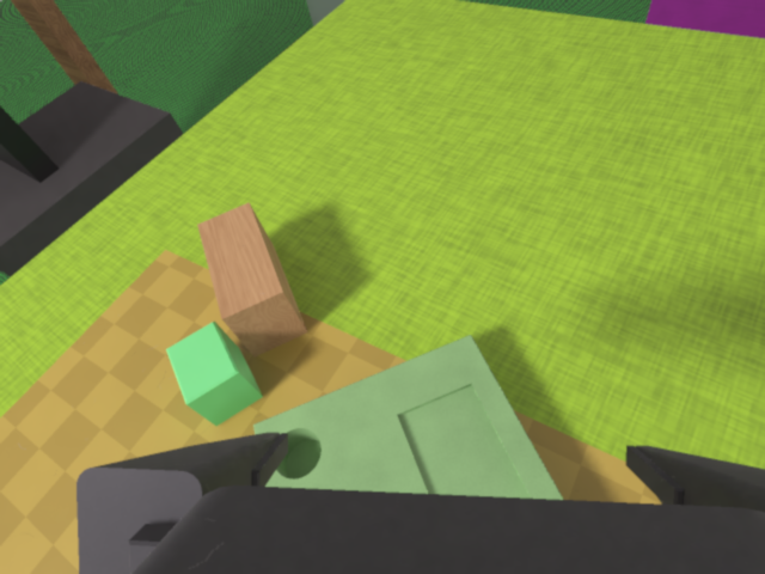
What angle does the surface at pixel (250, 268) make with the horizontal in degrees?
~0 deg

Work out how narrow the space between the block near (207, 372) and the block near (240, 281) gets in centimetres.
~0.6 centimeters

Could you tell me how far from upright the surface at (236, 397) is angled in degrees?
~0 deg

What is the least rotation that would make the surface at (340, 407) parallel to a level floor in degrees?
~0 deg

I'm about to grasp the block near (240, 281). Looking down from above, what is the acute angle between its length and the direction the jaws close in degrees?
~63 deg

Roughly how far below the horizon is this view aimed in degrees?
~54 deg

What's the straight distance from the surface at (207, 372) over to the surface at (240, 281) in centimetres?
~5.6 centimeters

